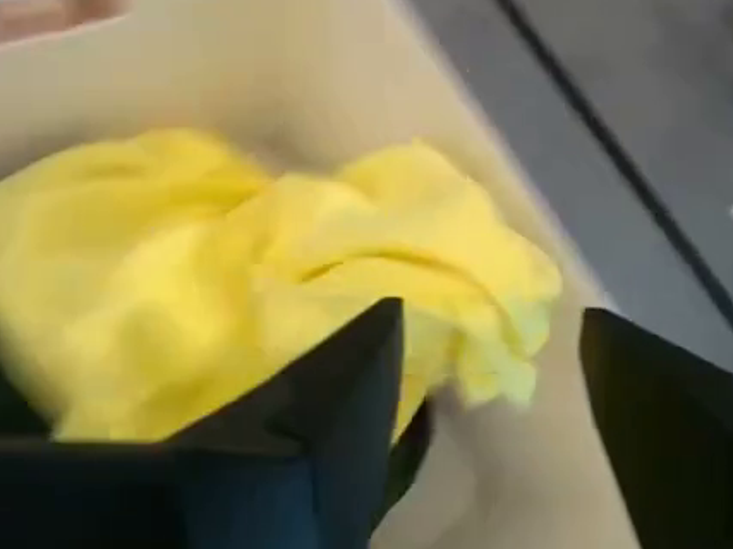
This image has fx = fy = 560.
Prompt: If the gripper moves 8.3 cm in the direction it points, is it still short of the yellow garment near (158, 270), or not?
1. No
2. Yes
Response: 2

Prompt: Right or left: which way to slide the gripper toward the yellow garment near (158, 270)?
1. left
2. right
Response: 1

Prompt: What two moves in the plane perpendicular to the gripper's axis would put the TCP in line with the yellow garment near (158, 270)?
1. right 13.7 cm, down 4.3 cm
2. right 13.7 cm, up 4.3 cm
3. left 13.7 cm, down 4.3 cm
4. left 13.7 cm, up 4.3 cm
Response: 3

